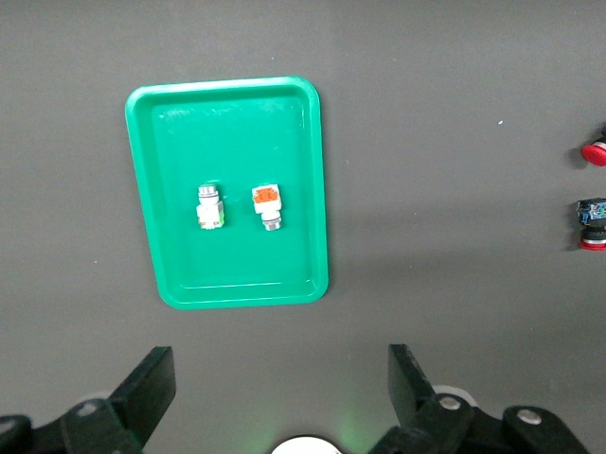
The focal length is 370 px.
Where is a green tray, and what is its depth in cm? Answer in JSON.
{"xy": [240, 136], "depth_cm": 52.8}
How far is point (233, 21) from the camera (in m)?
0.487
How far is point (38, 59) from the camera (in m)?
0.498
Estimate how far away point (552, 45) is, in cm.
49.7
